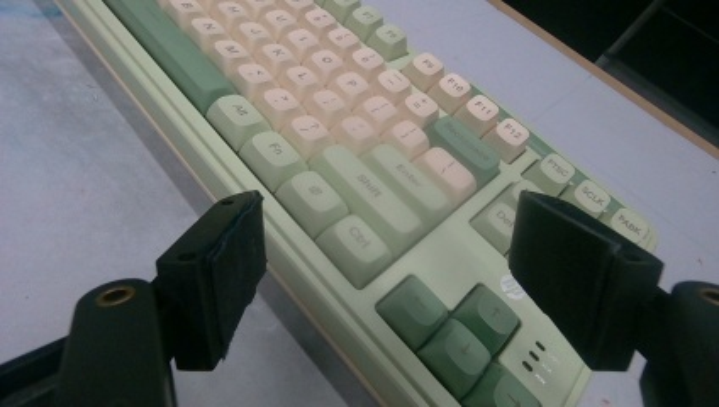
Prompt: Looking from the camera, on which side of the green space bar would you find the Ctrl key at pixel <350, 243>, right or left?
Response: Right.

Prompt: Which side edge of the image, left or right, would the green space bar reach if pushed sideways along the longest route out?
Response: Right.

